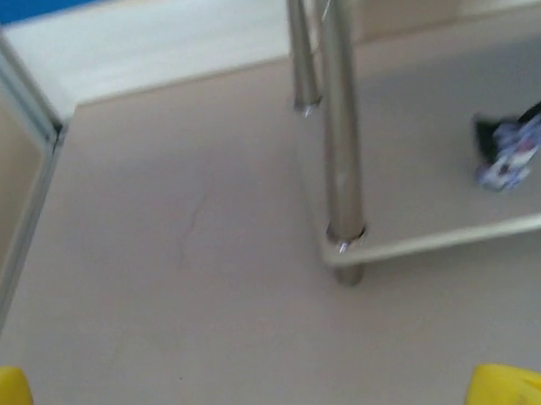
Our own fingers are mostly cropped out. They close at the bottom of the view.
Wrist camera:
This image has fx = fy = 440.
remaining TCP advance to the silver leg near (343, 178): 18.0 centimeters
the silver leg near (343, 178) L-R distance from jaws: Right: 5.9 centimeters
